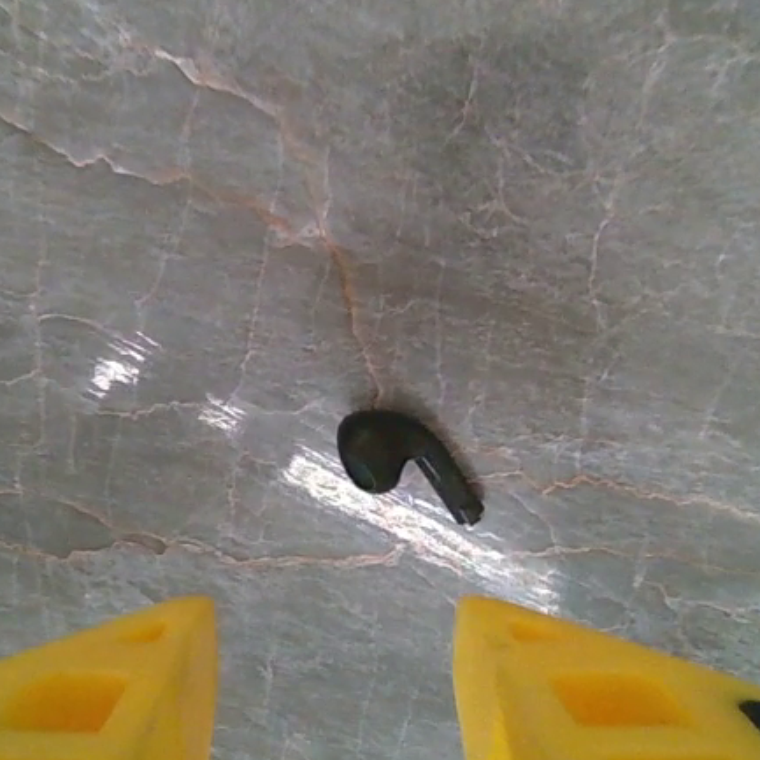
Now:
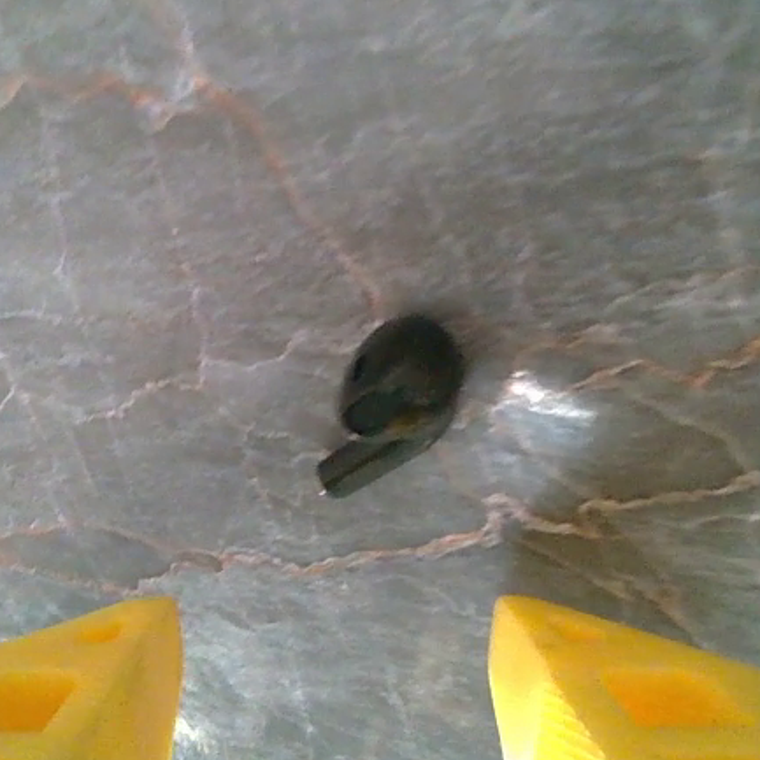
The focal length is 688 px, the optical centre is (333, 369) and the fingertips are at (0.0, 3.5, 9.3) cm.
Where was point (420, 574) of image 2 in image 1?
[331, 579]
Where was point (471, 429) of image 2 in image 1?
[408, 488]
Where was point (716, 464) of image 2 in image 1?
[540, 538]
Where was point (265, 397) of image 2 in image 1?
[269, 434]
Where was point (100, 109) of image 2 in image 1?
[239, 218]
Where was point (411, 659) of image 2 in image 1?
[295, 641]
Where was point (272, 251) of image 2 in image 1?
[322, 346]
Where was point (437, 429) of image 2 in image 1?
[391, 485]
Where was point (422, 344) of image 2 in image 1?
[408, 432]
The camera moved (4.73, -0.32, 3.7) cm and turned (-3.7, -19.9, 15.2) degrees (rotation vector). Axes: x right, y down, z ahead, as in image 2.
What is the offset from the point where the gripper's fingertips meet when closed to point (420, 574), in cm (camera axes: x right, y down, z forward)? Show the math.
Match in image 1: (331, 579)
Lens distortion: small
Without the rotation = (331, 579) rotated by (3.7, 19.9, -15.2) degrees = (629, 505)
Parallax in x = 629 − 420 = 209 px
Pixels from centre = 629 − 333 = 296 px
Depth = (focal length × move right − pixels from centre × move ahead) ÷ parallax = (688 × 4.73 − 296 × 3.7) ÷ 209 = (3254.24 − 1095.2) ÷ 209 = 2159.04 ÷ 209 = 10.3 cm
Right of the camera = (x − centre x) × depth ÷ focal length = (420 − 333) × 10.3 ÷ 688 = 1.3 cm
Down from the camera = (y − centre y) × depth ÷ focal length = (574 − 369) × 10.3 ÷ 688 = 3.1 cm
From the fingertips = (right, down, depth) − fingertips = (1.3, 3.1, 10.3) − (0.0, 3.5, 9.3) = (1.3, -0.4, 1.0) cm
Is that point where the fingertips would close? maybe
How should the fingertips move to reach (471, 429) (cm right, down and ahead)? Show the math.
Match in image 1: (408, 488)
Lens distortion: small
Without the rotation = (408, 488) rotated by (3.7, 19.9, -15.2) degrees = (693, 393)
Parallax in x = 693 − 471 = 222 px
Pixels from centre = 693 − 333 = 360 px
Depth = (focal length × move right − pixels from centre × move ahead) ÷ parallax = (688 × 4.73 − 360 × 3.7) ÷ 222 = (3254.24 − 1332) ÷ 222 = 1922.24 ÷ 222 = 8.7 cm
Right of the camera = (x − centre x) × depth ÷ focal length = (471 − 333) × 8.7 ÷ 688 = 1.7 cm
Down from the camera = (y − centre y) × depth ÷ focal length = (429 − 369) × 8.7 ÷ 688 = 0.8 cm
From the fingertips = (right, down, depth) − fingertips = (1.7, 0.8, 8.7) − (0.0, 3.5, 9.3) = (1.7, -2.7, -0.6) cm
Is that point where the fingertips would close? no
